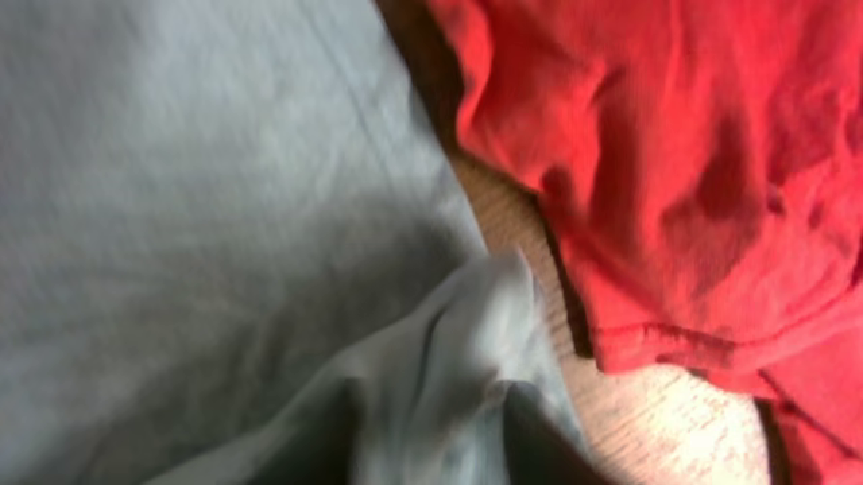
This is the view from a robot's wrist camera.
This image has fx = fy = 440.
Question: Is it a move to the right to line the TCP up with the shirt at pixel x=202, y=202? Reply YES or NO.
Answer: NO.

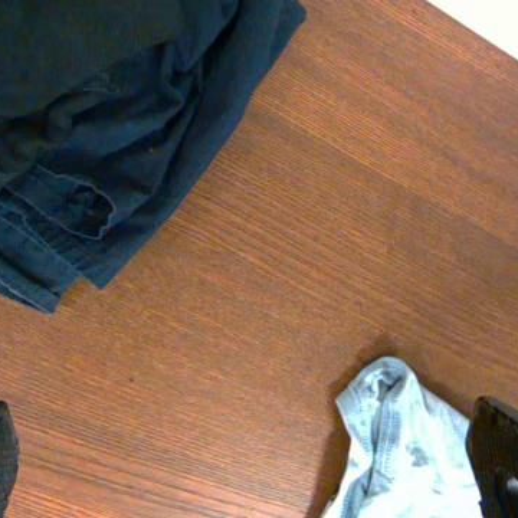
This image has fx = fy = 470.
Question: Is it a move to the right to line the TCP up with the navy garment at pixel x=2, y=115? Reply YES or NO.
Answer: NO.

